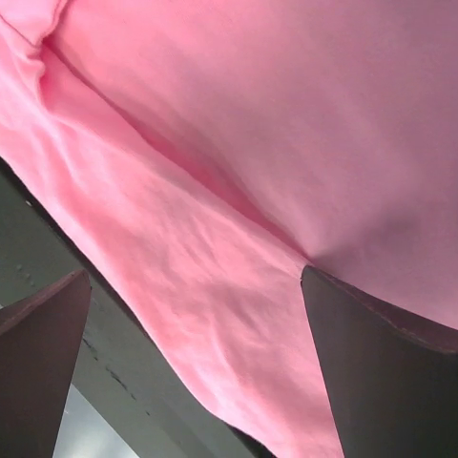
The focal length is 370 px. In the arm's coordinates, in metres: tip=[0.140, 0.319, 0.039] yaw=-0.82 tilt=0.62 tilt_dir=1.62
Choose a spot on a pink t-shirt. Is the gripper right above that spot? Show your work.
Pink t-shirt: pixel (213, 145)
Where the gripper would land: (221, 251)
Gap right in the image: about -0.006 m
Gap up in the image: about 0.046 m
Image right, in the arm's axes = (cos(yaw), sin(yaw)) = (cos(-0.82), sin(-0.82)) = (0.682, -0.731)
Image up, in the arm's axes = (-sin(yaw), cos(yaw)) = (0.731, 0.682)
Move = gap right * image right + gap up * image up = -0.006 * (0.682, -0.731) + 0.046 * (0.731, 0.682) = (0.030, 0.036) m
New position = tip + move = (0.140, 0.319) + (0.030, 0.036) = (0.170, 0.355) m
Distance to move = sqrt(0.030^2 + 0.036^2) = 0.047 m
Lined up (within 0.02 m)? 0.047 >= 0.02, so no
